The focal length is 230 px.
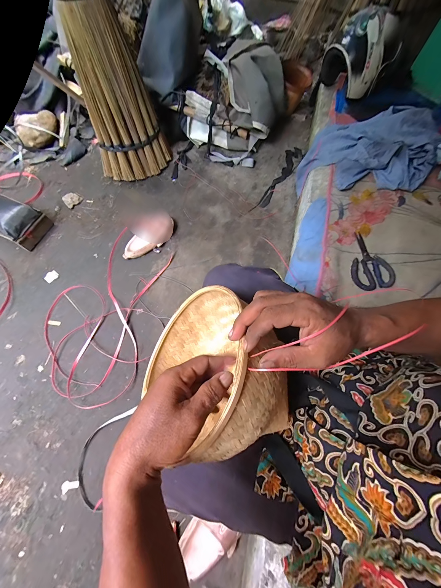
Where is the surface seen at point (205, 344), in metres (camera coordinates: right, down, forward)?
(-0.035, 0.115, 0.514)

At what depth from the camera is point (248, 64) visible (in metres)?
0.871

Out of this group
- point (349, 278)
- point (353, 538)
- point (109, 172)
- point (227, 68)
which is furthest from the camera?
point (109, 172)

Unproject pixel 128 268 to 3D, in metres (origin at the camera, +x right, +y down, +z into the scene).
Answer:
(-0.396, -0.110, 0.967)

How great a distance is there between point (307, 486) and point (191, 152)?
1.289 meters

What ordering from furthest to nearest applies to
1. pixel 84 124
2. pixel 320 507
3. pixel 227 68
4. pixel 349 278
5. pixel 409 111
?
pixel 84 124
pixel 227 68
pixel 409 111
pixel 349 278
pixel 320 507

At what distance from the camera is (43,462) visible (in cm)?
74.2

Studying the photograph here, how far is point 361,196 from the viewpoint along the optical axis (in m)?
0.792

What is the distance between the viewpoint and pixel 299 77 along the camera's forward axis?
3.938 ft

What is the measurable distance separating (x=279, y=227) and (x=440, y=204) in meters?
0.555

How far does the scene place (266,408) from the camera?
27.9 centimetres

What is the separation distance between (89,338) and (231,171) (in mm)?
989

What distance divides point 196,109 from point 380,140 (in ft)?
2.475

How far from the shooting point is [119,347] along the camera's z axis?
0.850 m

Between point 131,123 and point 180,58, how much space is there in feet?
1.053

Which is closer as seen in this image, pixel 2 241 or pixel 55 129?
pixel 2 241

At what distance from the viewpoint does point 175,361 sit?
0.483 metres

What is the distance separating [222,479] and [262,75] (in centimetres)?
123.3

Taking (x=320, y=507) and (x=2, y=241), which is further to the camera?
(x=2, y=241)

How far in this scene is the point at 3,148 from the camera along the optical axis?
3.865 feet

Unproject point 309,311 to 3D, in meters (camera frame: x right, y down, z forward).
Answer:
(0.095, 0.019, 0.239)

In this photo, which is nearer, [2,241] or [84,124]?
[2,241]

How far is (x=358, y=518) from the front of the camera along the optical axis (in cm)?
22.0
